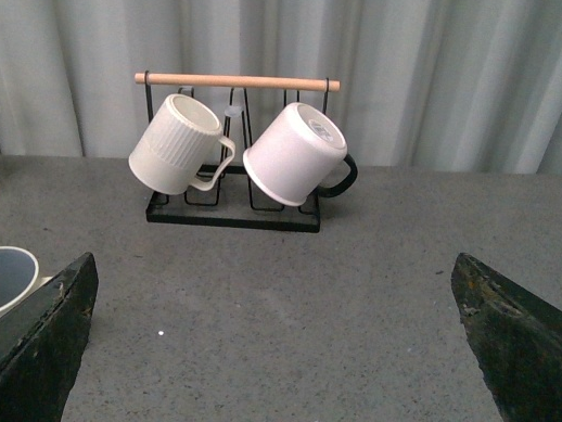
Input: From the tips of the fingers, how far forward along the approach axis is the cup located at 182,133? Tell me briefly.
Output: About 35.8 cm, forward only.
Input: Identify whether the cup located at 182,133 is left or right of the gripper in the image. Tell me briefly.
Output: Left!
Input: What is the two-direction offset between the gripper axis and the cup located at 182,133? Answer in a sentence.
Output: Shift 6.2 cm left and 13.9 cm down.
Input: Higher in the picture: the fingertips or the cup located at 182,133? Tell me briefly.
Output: The cup located at 182,133 is higher in the picture.
